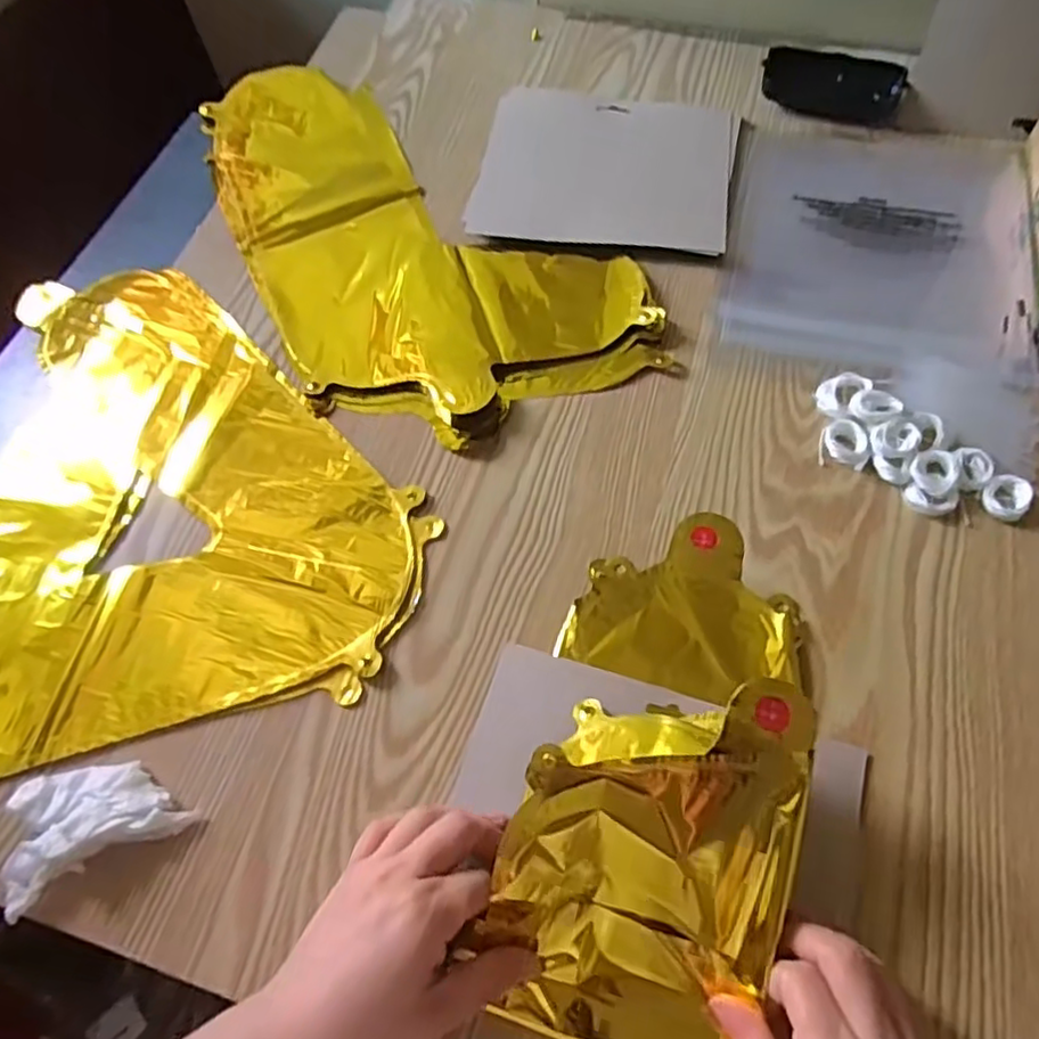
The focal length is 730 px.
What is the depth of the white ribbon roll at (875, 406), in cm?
45.0
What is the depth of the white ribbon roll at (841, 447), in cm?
44.5
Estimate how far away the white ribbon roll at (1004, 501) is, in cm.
42.1
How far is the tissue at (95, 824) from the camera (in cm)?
36.1
